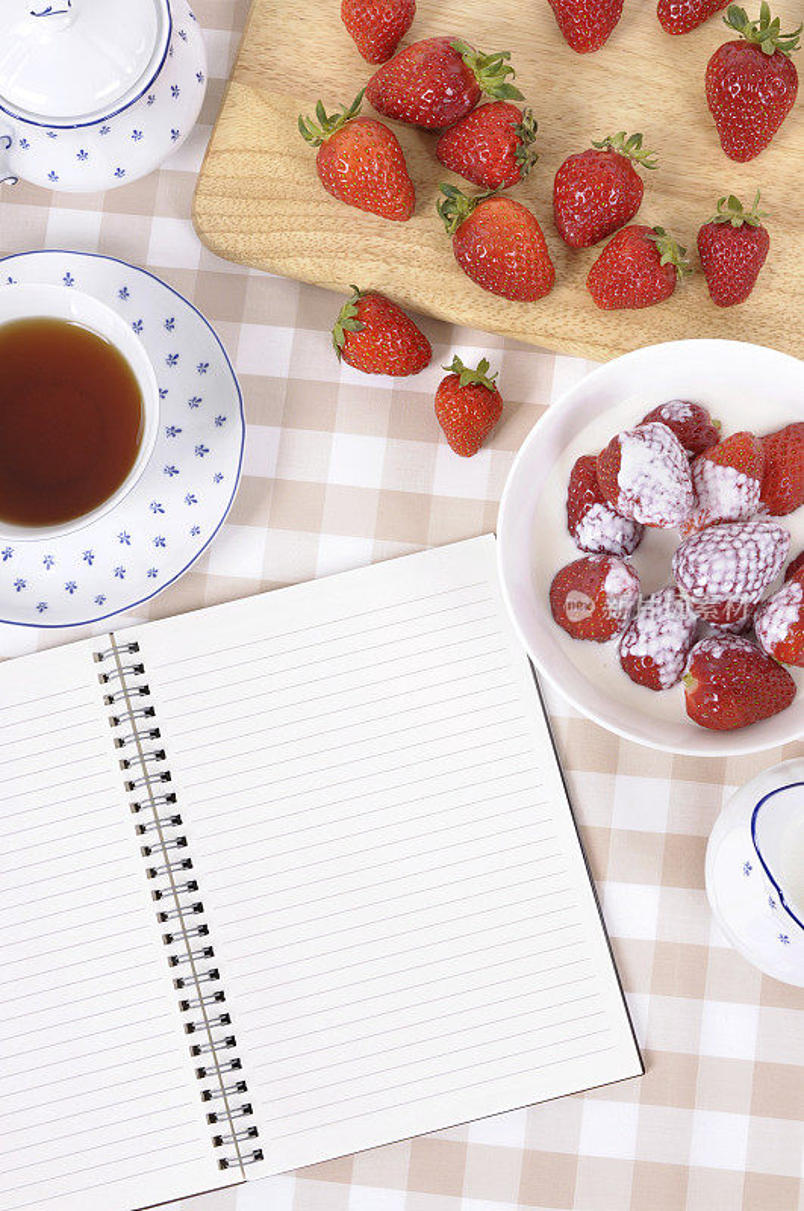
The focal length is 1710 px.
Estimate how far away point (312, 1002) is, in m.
0.654
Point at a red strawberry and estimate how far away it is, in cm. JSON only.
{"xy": [439, 82], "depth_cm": 62.0}
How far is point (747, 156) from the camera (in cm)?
63.1
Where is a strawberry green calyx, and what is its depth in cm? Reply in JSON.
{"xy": [489, 71], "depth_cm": 62.0}
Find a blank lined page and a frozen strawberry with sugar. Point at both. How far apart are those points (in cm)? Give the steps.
Blank lined page: at (386, 856), depth: about 65.6 cm
Frozen strawberry with sugar: at (730, 566), depth: about 58.5 cm
Difference across the image: about 16.1 cm
Depth difference = 65.6 - 58.5 = 7.1 cm
Distance = sqrt(difference across the image^2 + depth difference^2) = sqrt(16.1^2 + 7.1^2) = 17.6 cm
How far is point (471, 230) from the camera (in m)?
0.623
